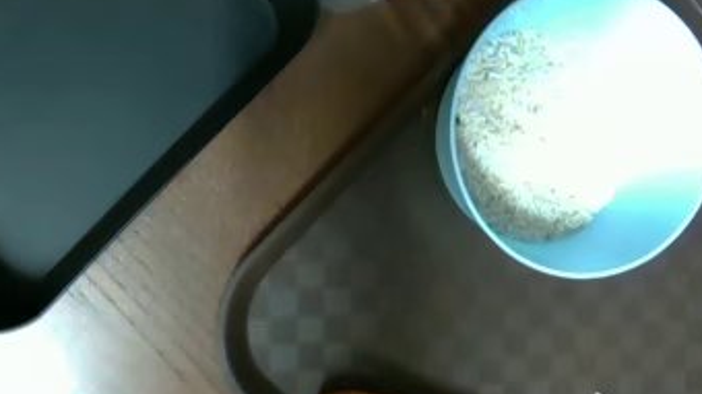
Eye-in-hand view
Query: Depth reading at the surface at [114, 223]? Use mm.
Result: I'd estimate 275 mm.
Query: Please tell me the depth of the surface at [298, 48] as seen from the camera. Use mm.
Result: I'd say 288 mm.
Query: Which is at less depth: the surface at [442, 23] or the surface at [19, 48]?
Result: The surface at [19, 48] is closer.
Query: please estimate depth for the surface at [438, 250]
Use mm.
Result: That's 313 mm.
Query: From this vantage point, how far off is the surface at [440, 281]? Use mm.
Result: 314 mm.
